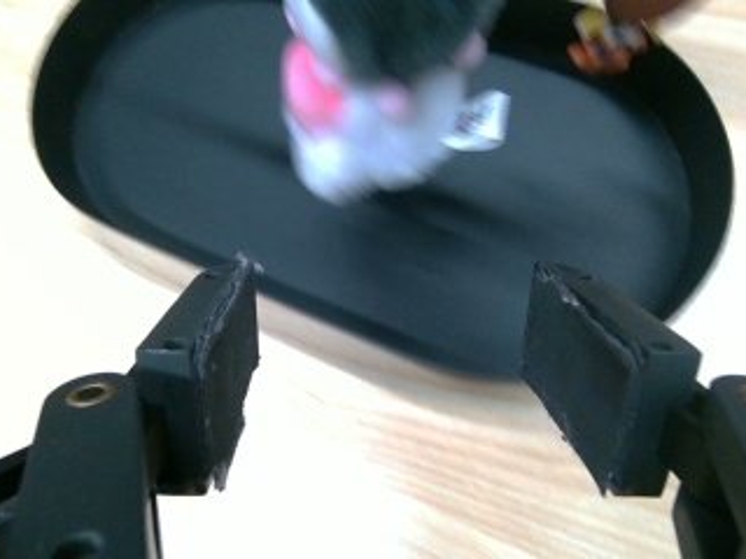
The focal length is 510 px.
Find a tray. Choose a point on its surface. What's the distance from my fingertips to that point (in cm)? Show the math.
Where the fingertips would meet: pixel (390, 318), depth ~ 11.2 cm
Tray: pixel (150, 175), depth ~ 24.3 cm
Ahead = object depth - fingertip depth = 24.3 - 11.2 = 13.1 cm
Right of the fingertips ~ -10.5 cm
Down from the fingertips ~ -5.9 cm
Distance = sqrt(ahead**2 + right**2 + down**2) = sqrt(13.1**2 + (-10.5)**2 + (-5.9)**2) = 17.8 cm
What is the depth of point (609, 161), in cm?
20.6
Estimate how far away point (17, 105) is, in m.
0.27
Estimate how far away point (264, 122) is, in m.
0.24
